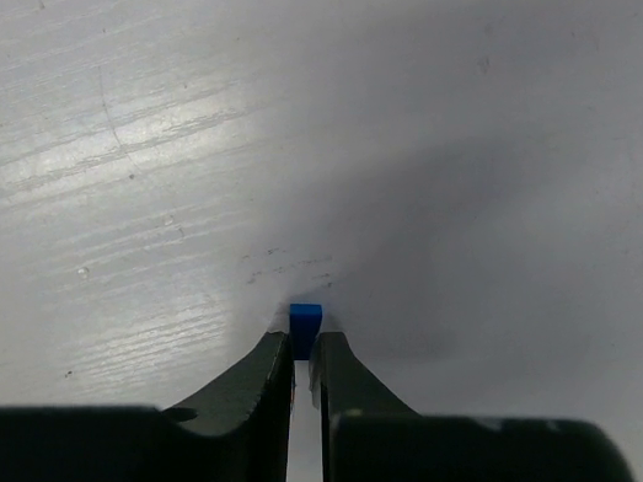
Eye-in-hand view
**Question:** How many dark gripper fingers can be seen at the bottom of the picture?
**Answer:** There are two dark gripper fingers.

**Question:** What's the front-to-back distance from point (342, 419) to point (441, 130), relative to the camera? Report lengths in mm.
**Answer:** 105 mm.

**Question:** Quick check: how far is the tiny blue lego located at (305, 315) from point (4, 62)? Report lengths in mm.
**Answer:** 107 mm.

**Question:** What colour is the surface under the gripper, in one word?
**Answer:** White

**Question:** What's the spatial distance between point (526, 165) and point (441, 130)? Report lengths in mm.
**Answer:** 28 mm.

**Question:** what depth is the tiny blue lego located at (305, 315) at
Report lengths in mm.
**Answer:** 141 mm.

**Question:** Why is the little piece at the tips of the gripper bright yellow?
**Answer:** It's blue, not yellow.

